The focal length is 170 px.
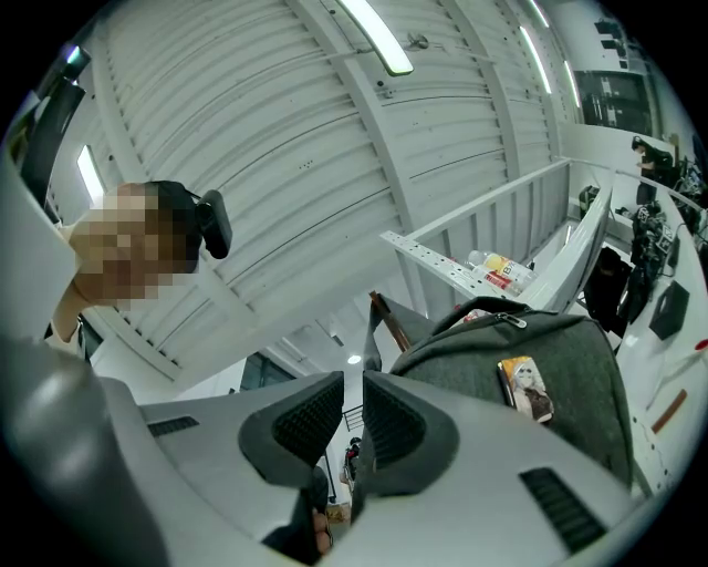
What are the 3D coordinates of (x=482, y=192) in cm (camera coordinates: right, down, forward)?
(163.9, -122.0, 167.6)

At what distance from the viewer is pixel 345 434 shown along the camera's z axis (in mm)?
4171

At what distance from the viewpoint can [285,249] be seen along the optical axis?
1.44m

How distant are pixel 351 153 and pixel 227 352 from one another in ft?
7.52

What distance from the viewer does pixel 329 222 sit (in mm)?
1433

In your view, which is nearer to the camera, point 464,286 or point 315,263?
point 464,286

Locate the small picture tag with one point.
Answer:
(524,388)

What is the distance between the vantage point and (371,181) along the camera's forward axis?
1351mm

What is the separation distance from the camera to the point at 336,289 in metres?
1.49

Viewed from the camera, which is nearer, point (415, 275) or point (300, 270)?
point (415, 275)

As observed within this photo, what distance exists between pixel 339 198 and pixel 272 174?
0.59 meters

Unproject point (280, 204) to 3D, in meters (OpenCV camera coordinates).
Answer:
(-0.626, -0.689, 1.245)

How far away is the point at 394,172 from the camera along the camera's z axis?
4.027 feet

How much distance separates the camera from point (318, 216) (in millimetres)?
1385

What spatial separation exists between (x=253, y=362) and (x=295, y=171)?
14.516 feet

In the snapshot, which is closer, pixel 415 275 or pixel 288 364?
pixel 415 275

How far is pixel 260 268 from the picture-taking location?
1443 millimetres

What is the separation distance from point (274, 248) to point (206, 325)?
4.083 ft
